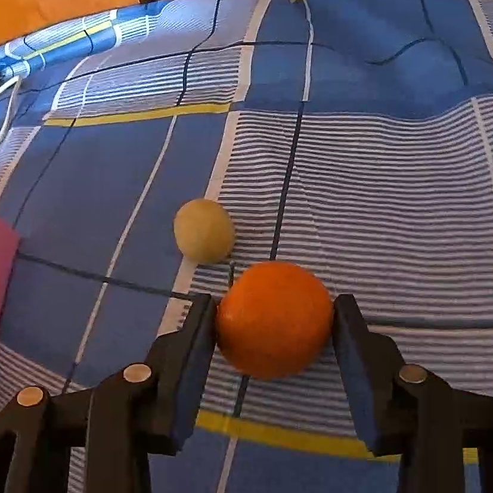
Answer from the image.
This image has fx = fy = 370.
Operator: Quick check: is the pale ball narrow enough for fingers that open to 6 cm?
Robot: Yes.
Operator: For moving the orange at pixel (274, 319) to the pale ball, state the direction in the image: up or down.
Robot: Up.
